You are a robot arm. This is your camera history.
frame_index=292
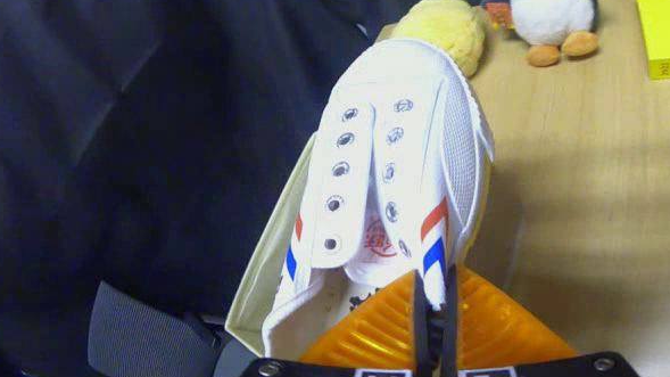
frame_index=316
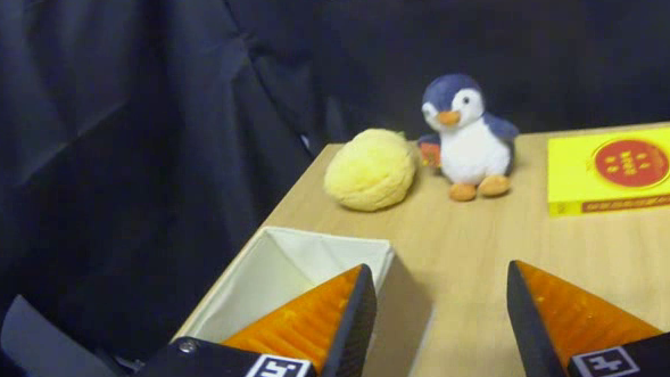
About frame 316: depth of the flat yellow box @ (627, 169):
414 mm
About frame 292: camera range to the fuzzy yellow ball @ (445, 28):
437 mm
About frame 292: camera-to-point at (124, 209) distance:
883 mm
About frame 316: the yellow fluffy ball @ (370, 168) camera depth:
599 mm
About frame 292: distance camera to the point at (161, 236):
957 mm
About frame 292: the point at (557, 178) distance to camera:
341 mm
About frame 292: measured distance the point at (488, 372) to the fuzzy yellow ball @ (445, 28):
482 mm
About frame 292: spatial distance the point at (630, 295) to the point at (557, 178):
165 mm
